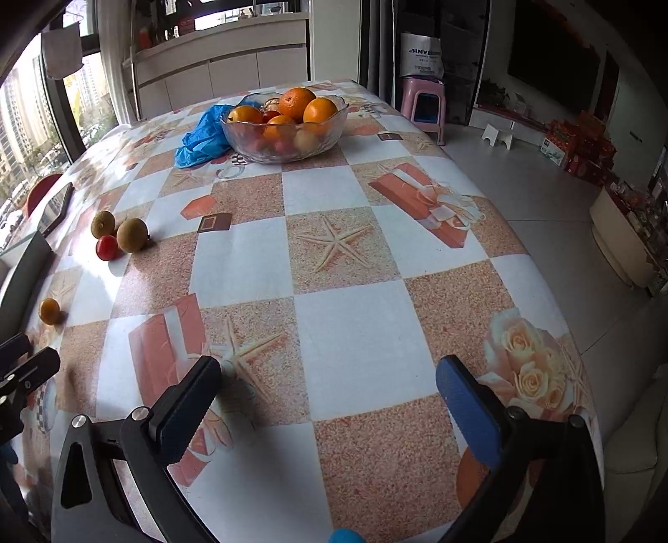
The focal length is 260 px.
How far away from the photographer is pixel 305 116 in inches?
7.82

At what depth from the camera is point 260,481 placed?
0.083 meters

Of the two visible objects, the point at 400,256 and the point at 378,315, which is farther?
the point at 400,256

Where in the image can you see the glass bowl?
(287,142)

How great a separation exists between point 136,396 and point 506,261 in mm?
239

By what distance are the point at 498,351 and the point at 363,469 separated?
0.090 metres

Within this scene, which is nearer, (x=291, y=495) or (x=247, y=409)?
(x=291, y=495)

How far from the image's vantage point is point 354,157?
0.733ft

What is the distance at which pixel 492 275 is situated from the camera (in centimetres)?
13.8

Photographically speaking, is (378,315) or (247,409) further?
(378,315)

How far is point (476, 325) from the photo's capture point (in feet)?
0.400

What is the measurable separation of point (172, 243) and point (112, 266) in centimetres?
6.0

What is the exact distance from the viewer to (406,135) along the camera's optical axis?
247 mm

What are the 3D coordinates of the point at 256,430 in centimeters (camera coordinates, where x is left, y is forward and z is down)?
(3.1, 9.7, 6.3)

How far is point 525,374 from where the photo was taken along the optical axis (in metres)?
0.102

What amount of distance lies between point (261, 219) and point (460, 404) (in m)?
0.162

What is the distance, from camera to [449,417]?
0.318 ft

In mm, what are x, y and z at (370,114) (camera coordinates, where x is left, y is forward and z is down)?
(-59, 292, -234)
